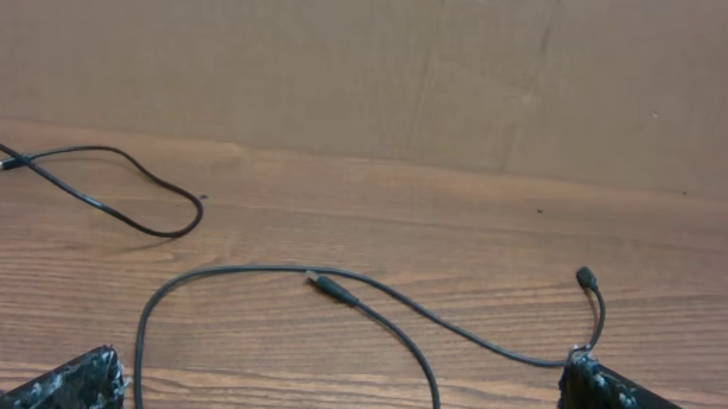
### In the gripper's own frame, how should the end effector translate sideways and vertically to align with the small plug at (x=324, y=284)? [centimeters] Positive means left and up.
[2.0, -14.2]

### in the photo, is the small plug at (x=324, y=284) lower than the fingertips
no

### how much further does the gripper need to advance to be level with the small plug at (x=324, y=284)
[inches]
9.4

